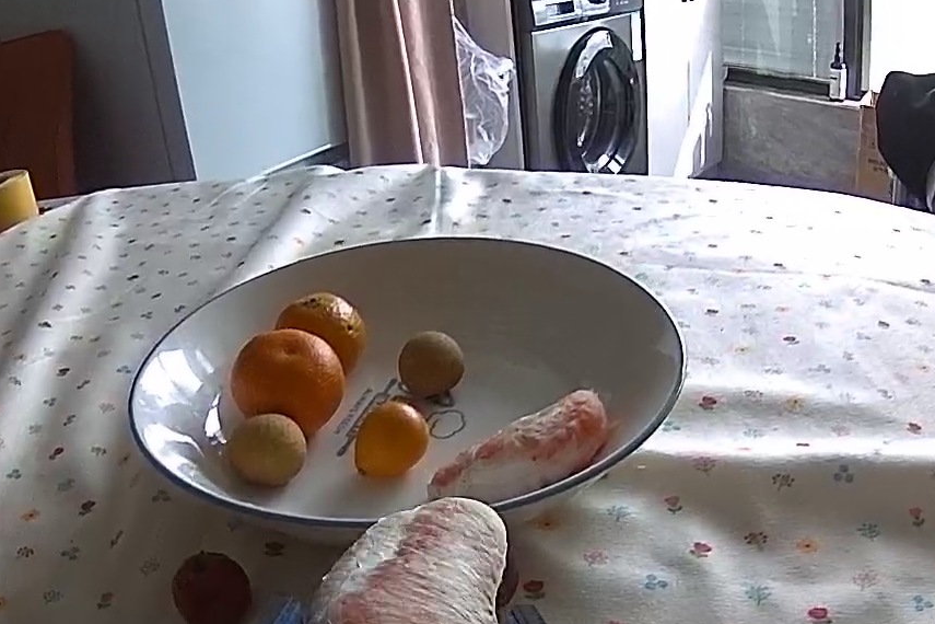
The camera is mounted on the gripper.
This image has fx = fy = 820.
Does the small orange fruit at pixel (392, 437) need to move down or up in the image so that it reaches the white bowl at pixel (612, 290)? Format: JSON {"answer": "up"}
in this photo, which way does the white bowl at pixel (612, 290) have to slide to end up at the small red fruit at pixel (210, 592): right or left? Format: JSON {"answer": "left"}
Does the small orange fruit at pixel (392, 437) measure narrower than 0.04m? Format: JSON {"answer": true}
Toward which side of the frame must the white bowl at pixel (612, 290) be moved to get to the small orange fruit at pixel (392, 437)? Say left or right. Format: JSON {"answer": "left"}
